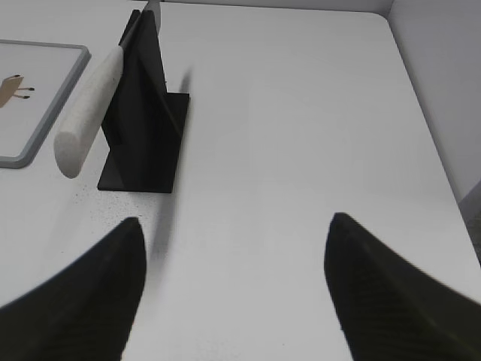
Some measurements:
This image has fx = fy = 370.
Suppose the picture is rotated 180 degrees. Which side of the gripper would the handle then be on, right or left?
right
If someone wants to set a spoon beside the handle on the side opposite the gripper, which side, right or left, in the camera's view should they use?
left
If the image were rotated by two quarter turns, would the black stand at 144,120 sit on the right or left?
right
